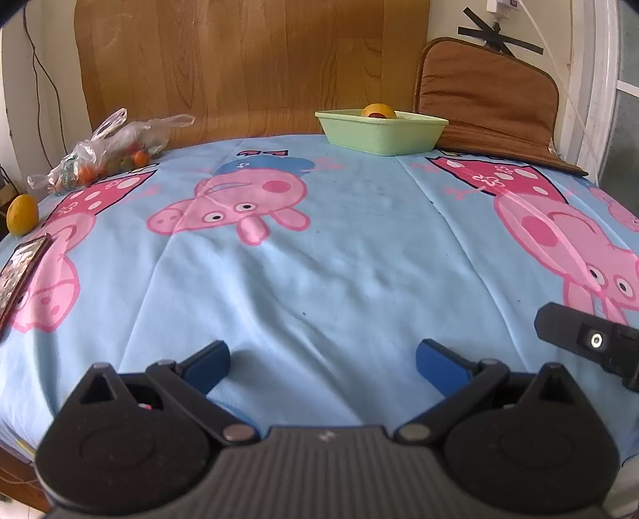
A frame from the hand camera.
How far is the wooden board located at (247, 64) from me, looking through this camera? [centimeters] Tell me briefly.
About 45.4 cm.
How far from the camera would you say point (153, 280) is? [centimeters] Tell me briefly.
Estimated at 19.0 cm.
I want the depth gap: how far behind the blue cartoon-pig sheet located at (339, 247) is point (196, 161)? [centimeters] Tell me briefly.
Just about 18.7 cm.
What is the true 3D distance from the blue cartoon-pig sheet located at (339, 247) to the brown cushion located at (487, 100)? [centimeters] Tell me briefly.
The distance is about 55.2 cm.
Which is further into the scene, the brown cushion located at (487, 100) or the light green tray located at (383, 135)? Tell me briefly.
That would be the brown cushion.
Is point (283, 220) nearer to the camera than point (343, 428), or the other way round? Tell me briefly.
Point (343, 428).
